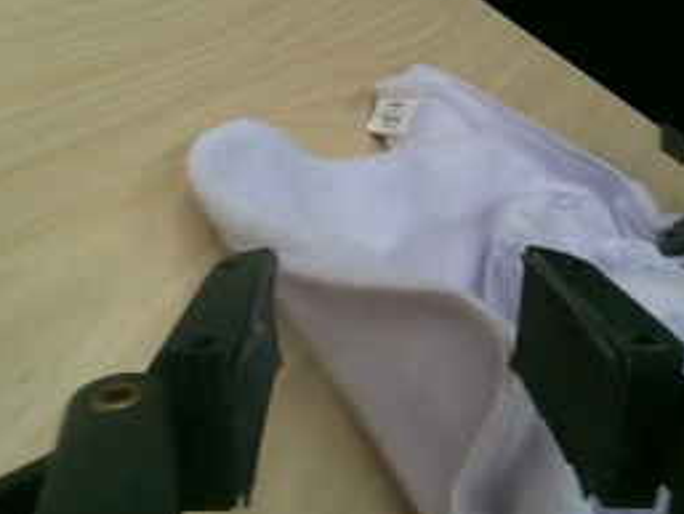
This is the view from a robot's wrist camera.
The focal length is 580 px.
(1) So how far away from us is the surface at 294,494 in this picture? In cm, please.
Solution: I'd estimate 15.0cm.
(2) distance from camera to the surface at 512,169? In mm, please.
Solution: It's roughly 251mm from the lens.
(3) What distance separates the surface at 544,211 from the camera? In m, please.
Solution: The camera is 0.239m from the surface at 544,211.
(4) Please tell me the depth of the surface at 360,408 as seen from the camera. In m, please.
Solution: 0.166m.
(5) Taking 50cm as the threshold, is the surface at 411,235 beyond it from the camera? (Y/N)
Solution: N
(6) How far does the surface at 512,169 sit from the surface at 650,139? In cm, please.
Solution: My estimate is 21.4cm.
